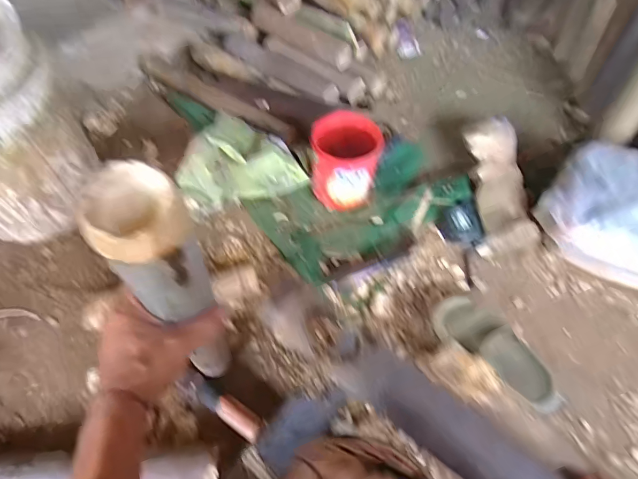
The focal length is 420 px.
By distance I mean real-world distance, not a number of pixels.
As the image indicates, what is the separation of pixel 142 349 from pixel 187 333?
1.51 inches

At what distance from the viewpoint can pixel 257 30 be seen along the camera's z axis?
1.151 m

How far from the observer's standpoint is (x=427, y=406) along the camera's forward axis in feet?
1.519

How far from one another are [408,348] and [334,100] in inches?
25.14

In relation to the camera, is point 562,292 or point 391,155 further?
point 391,155

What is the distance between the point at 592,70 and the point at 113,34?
1254mm

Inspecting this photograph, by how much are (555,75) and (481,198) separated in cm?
54.6

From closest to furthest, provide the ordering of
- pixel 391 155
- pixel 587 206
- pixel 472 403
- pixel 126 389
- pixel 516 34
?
pixel 126 389 < pixel 472 403 < pixel 587 206 < pixel 391 155 < pixel 516 34

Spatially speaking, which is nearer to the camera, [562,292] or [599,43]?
[562,292]

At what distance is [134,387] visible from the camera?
1.043ft

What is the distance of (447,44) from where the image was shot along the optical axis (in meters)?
1.234

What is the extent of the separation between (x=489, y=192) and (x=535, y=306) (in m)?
0.254

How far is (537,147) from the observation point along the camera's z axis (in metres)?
1.031

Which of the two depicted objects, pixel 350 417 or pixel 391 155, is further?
pixel 391 155

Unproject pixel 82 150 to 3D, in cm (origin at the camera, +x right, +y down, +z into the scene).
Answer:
(-46.9, -17.7, 83.0)

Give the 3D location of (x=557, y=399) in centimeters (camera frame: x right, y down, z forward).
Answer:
(41.8, 28.1, 73.5)

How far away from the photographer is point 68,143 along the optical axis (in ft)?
2.550

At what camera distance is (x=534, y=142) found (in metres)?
1.040

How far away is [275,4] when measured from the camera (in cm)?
106.5

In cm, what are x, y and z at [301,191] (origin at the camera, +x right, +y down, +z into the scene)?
(-4.1, -11.0, 95.5)

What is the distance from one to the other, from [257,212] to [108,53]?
2.018 ft

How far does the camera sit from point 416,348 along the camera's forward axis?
786 mm

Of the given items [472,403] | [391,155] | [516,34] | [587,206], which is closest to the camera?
[472,403]
